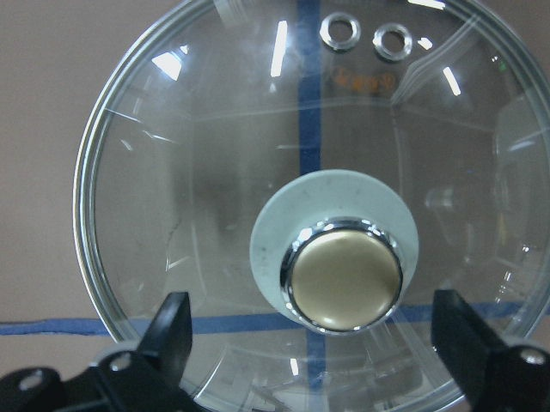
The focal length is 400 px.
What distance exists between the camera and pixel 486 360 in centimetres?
10.7

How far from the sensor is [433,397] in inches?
8.93

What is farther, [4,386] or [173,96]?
[173,96]

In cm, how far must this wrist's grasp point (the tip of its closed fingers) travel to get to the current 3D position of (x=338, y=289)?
2.7

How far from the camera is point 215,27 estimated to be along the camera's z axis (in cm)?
17.6

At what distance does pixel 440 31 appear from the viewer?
0.178 meters

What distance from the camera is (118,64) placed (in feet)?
0.587

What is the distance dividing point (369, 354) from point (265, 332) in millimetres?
58

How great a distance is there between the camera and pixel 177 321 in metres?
0.126

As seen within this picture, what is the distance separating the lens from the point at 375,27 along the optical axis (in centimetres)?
17.8

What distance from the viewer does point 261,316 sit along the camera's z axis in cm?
21.1

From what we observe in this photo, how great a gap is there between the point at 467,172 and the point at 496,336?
4.08 inches

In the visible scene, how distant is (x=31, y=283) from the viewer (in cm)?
20.4

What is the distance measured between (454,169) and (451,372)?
101 millimetres

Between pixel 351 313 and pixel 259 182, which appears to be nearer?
pixel 351 313

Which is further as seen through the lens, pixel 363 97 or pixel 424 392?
pixel 424 392

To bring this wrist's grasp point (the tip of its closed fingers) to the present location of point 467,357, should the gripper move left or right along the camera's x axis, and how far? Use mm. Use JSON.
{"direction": "right", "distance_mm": 42}

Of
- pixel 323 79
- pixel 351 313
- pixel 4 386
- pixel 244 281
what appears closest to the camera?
pixel 4 386

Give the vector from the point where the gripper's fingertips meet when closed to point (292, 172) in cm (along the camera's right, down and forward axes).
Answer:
(-0.6, -5.4, 3.4)

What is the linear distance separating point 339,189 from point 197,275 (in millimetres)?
96

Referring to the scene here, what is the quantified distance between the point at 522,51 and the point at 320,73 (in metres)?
0.092

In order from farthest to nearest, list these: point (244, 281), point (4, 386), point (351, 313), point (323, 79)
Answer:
point (244, 281), point (323, 79), point (351, 313), point (4, 386)

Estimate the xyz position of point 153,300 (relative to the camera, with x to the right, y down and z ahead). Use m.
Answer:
(-0.067, 0.050, 0.208)

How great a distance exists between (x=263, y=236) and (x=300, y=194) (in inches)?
0.85

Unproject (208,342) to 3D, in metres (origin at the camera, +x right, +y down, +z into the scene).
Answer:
(-0.039, 0.074, 0.214)

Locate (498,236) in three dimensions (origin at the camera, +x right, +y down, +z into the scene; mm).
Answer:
(109, 16, 203)

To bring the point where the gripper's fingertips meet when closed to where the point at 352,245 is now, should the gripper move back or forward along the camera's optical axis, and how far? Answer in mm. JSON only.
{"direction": "back", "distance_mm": 26}
